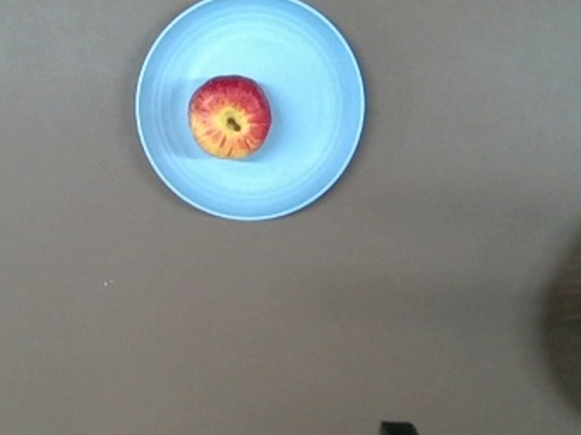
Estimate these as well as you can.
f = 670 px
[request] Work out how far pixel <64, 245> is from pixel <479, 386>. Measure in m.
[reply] About 0.42 meters, straight-line.
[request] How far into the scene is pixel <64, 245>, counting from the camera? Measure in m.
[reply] Roughly 0.61 meters.
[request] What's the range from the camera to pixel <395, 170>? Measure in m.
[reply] It's about 0.62 meters away.
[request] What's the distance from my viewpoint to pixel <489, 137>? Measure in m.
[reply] Somewhere near 0.62 meters.
